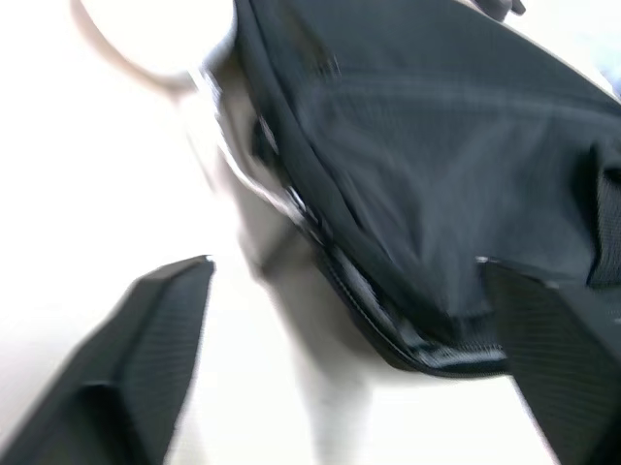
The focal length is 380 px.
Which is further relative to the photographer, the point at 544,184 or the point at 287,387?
the point at 544,184

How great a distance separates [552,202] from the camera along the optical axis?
17.2cm

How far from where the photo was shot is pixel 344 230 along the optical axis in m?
0.118

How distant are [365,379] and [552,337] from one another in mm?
72

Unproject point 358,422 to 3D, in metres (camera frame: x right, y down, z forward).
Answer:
(0.016, 0.062, 0.123)

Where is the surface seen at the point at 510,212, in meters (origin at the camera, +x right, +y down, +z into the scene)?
(0.084, -0.008, 0.158)

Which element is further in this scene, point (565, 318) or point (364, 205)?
point (364, 205)

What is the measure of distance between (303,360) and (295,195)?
55 mm

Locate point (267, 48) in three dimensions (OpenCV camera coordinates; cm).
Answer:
(-1.7, -7.4, 15.4)

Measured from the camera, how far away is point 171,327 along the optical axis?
7.3 cm

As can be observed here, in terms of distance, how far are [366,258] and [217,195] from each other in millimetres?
64

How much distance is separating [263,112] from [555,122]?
147 mm

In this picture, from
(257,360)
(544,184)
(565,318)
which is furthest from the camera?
(544,184)

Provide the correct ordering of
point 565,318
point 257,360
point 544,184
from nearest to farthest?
point 565,318 < point 257,360 < point 544,184

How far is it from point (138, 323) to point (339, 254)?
0.223ft

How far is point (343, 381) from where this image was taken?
0.128 metres

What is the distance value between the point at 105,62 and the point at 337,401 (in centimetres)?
16.0

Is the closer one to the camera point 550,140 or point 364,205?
point 364,205

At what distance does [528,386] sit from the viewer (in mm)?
78

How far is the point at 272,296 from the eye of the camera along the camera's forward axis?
0.436 ft

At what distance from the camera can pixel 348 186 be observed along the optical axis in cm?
12.2

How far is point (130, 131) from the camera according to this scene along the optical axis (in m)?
0.144

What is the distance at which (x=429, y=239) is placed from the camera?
119 millimetres
